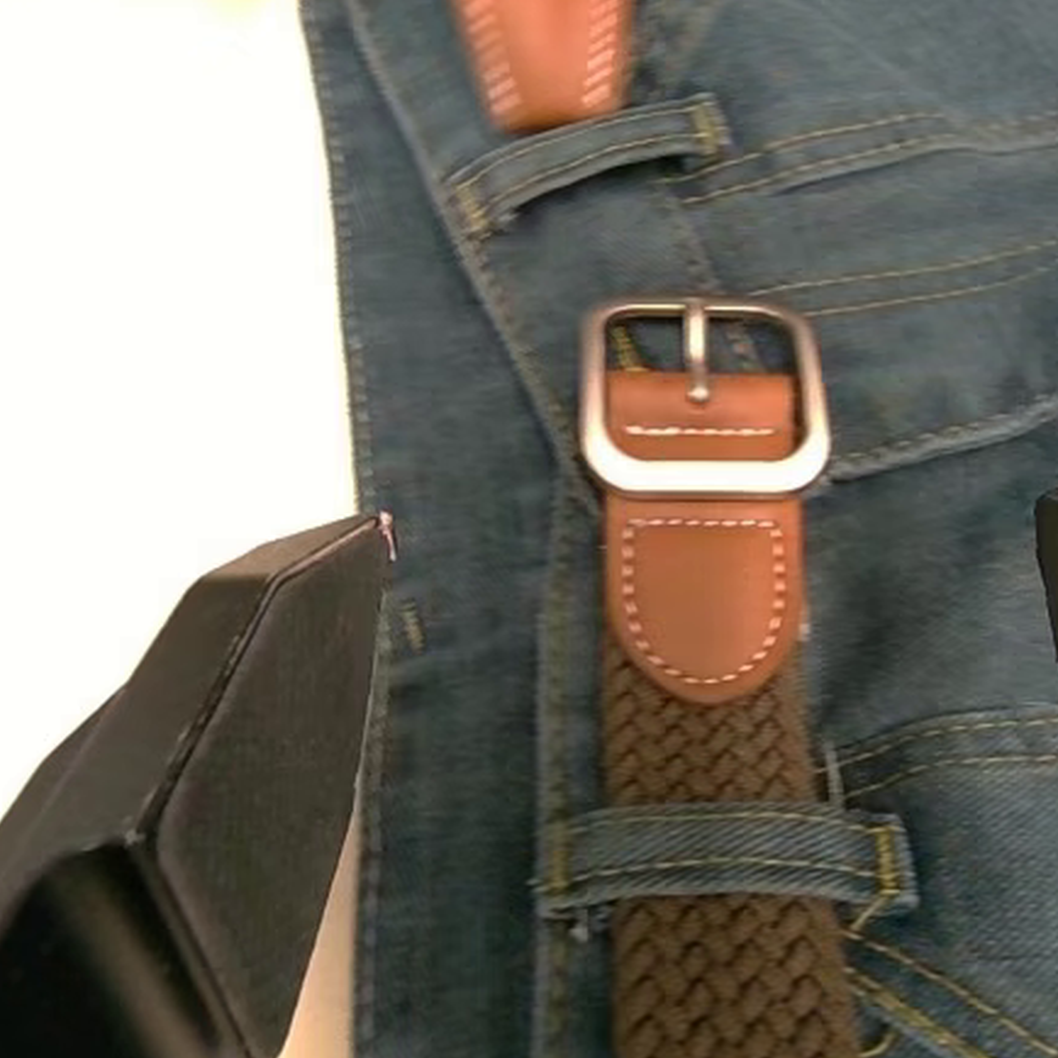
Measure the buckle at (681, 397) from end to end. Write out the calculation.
Real span ≈ 4.1 cm
Endpoints: (581, 397), (825, 397)
Span in the image = 825 - 581 = 244 px
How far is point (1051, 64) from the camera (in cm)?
20.9
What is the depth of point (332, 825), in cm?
8.3
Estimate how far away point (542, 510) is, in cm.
16.5
